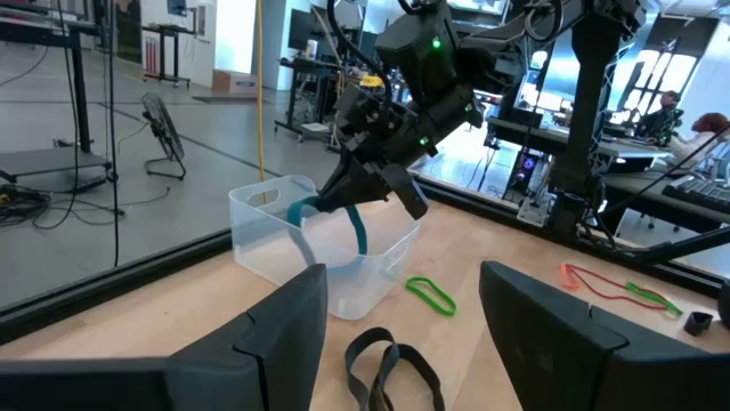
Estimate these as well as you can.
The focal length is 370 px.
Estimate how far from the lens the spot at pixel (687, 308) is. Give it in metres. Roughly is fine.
Depth: 0.54 metres.
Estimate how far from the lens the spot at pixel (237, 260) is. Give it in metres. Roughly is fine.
Depth: 0.42 metres.
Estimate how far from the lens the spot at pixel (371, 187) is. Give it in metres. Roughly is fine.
Depth: 0.39 metres.
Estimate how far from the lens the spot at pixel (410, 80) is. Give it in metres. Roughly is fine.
Depth: 0.36 metres.
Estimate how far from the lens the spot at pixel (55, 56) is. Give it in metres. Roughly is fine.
Depth: 3.68 metres.
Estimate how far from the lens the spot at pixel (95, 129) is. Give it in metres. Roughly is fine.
Depth: 3.13 metres.
